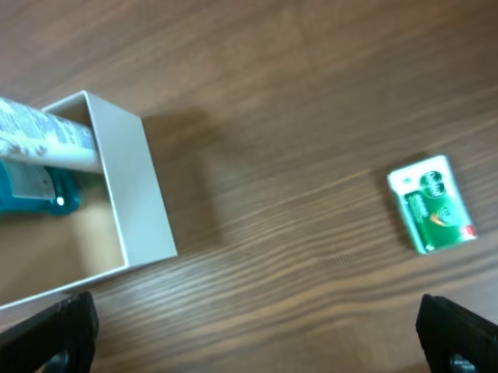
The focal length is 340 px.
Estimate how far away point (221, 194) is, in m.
0.405
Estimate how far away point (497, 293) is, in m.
0.334
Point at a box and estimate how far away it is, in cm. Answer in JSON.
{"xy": [36, 254], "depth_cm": 43.1}
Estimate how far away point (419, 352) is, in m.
0.345
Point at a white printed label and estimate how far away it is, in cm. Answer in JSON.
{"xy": [30, 179], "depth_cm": 38.0}
